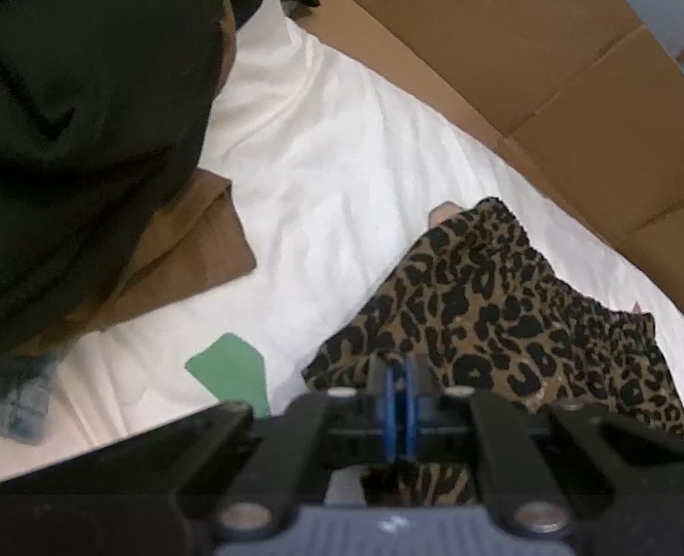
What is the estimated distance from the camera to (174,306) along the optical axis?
0.835ft

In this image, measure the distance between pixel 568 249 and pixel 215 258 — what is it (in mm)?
346

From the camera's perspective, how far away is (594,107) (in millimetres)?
502

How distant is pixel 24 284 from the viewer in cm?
14.7

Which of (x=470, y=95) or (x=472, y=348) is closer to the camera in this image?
(x=472, y=348)

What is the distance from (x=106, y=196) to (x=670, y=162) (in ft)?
1.954

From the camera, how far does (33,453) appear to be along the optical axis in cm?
18.9

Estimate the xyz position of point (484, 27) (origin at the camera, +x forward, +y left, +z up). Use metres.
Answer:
(0.501, -0.155, 0.279)

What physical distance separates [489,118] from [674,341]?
348mm

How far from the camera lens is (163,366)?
9.40 inches

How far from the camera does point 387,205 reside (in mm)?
360

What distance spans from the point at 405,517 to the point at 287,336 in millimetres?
224

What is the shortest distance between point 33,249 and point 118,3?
3.61 inches

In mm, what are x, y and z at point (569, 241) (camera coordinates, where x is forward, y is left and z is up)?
(466, -223, 34)

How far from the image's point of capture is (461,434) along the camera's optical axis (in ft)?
0.316

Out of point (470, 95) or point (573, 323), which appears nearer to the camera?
point (573, 323)

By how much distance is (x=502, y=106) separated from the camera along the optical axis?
1.788ft

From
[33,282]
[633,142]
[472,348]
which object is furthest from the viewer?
[633,142]

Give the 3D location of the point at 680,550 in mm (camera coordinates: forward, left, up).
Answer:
(44, -39, -34)

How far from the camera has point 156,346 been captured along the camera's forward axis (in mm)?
241

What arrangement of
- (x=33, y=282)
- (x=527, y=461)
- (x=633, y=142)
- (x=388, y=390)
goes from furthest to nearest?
1. (x=633, y=142)
2. (x=33, y=282)
3. (x=388, y=390)
4. (x=527, y=461)

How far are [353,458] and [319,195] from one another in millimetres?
250

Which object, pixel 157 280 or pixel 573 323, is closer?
pixel 157 280
